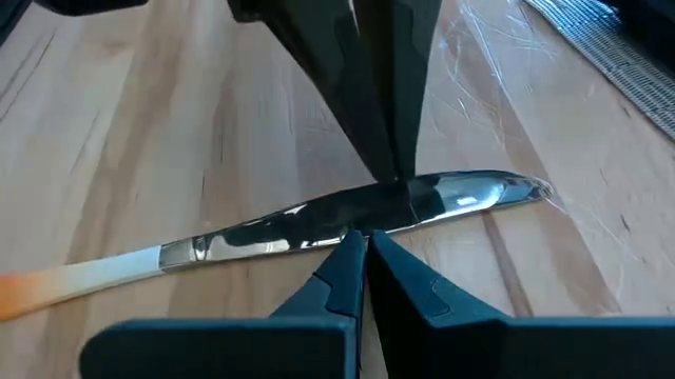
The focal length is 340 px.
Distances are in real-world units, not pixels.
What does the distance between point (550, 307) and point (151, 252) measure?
0.13 meters

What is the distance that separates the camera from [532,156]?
121mm

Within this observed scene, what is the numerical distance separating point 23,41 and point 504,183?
0.942 ft

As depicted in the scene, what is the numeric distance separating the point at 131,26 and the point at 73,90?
2.17 inches

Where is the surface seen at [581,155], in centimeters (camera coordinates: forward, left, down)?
(11.9, -8.5, -1.2)

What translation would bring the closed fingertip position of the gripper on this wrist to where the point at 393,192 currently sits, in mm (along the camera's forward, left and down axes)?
(8, -8, -18)

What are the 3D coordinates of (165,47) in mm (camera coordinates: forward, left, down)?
(189, 96, -79)

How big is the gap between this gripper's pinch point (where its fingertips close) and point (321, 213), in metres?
0.02

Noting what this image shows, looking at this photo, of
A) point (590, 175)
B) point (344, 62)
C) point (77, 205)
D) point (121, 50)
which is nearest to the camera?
point (344, 62)

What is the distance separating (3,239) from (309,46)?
0.14 metres

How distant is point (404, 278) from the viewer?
7.4 cm

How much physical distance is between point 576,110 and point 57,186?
21.4 cm

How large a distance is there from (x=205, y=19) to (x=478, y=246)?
19.3cm

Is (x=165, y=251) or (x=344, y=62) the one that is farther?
(x=165, y=251)

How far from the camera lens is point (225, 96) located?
6.33 inches

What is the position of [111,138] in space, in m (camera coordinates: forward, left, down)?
(0.156, 0.105, -0.024)

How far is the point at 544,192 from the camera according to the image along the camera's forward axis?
114mm

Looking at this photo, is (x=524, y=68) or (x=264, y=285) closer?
(x=264, y=285)

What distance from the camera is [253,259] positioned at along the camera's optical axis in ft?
0.38

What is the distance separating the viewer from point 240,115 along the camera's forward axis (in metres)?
0.15

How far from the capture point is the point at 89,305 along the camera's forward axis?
115 millimetres

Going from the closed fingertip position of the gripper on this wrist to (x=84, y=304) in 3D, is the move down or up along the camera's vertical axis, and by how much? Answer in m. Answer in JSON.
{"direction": "down", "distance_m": 0.021}

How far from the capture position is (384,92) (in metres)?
0.10

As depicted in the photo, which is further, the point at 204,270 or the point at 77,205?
the point at 77,205

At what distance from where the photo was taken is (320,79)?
3.80 inches

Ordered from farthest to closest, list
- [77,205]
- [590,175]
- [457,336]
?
[77,205] > [590,175] > [457,336]

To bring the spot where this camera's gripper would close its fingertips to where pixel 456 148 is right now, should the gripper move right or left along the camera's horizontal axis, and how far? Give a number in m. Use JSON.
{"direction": "right", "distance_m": 0.033}
